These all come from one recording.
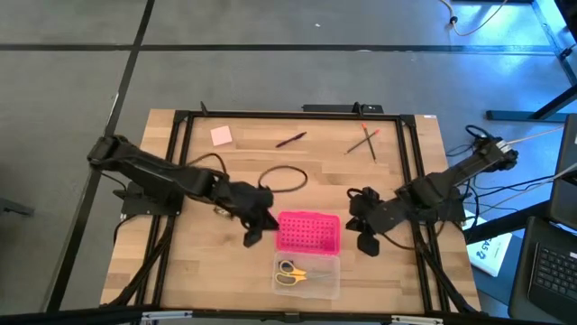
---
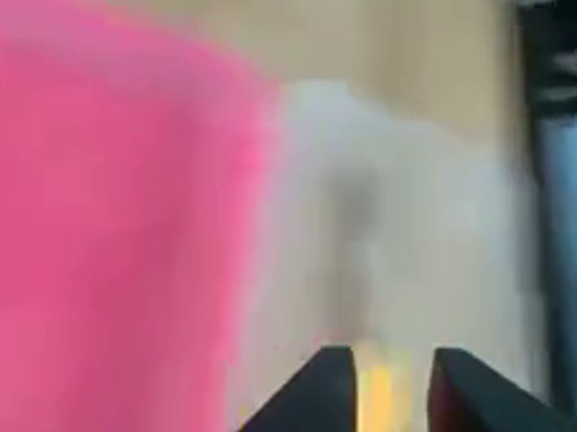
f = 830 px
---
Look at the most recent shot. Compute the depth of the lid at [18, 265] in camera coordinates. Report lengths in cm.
Looks like 31.1 centimetres.
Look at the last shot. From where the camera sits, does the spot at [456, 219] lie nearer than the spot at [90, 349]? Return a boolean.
False
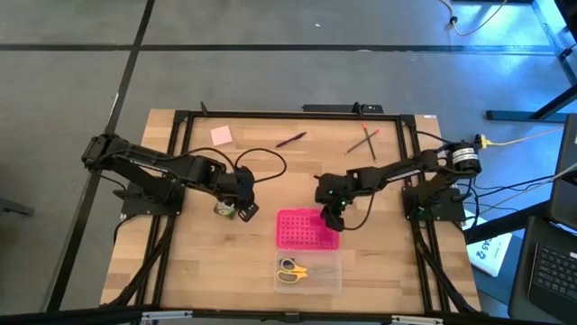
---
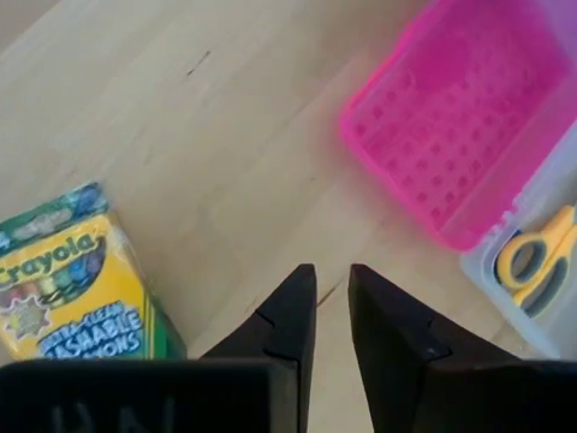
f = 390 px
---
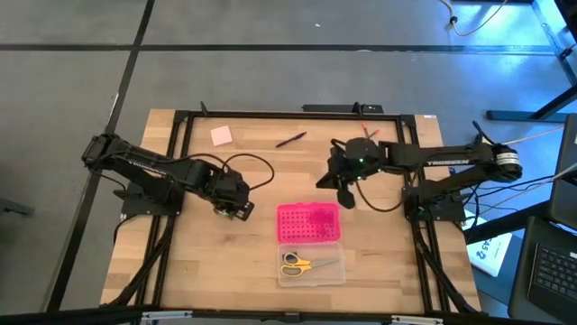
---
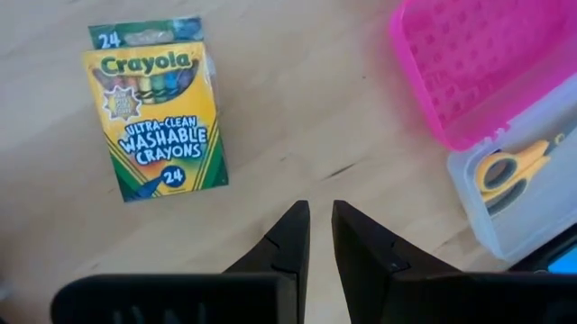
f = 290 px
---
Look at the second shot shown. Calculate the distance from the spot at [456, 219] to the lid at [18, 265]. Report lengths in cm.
I get 21.8 centimetres.
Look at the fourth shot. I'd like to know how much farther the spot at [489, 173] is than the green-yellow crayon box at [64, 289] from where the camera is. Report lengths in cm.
Looks like 10.3 centimetres.
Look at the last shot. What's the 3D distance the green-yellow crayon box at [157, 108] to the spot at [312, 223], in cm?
They're about 16.0 centimetres apart.
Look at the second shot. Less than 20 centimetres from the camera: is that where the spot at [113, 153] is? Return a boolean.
False
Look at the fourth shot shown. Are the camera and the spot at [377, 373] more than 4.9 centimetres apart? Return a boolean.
True
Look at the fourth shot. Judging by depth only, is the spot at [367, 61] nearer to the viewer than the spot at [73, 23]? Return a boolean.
False
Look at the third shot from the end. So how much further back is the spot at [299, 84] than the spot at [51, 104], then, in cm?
3.9 centimetres, approximately.
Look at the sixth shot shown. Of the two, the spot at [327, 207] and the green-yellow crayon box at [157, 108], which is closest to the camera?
I'd say the green-yellow crayon box at [157, 108].
